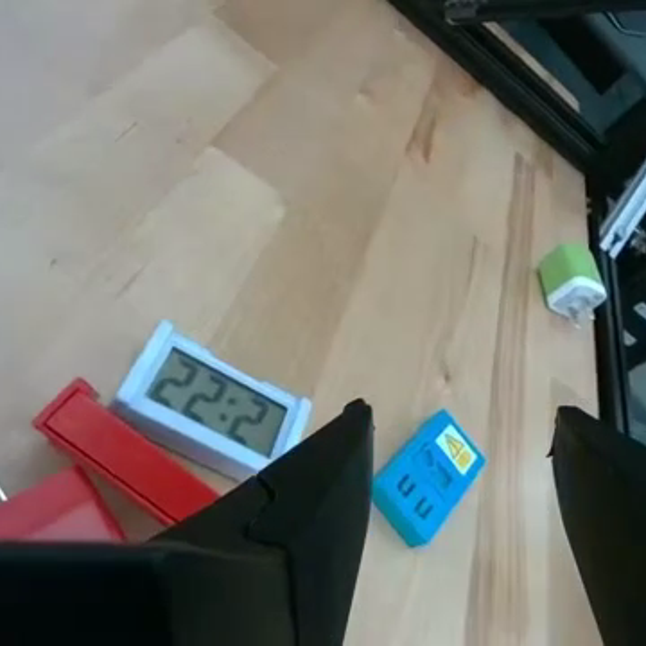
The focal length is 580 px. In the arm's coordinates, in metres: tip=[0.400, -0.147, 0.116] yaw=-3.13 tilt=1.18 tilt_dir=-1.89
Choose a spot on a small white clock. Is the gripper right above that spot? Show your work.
Small white clock: at (214, 399)
Spot straight below the gripper: (202, 588)
Error right in the image ≈ -0.016 m (measured in the arm's xy plane; from this camera angle, the point appears right of the landing spot)
Error up in the image ≈ 0.057 m
Image right, in the arm's axes = (cos(yaw), sin(yaw)) = (cos(-3.13), sin(-3.13)) = (-1.000, -0.012)
Image up, in the arm's axes = (-sin(yaw), cos(yaw)) = (0.012, -1.000)
Move = error right * image right + error up * image up = -0.016 * (-1.000, -0.012) + 0.057 * (0.012, -1.000) = (0.017, -0.057) m
Target = tip + move = (0.400, -0.147) + (0.017, -0.057) = (0.417, -0.204) m
Distance to move = sqrt(0.017^2 + (-0.057)^2) = 0.059 m
Lined up (within 0.02 m)? 0.059 >= 0.02, so no
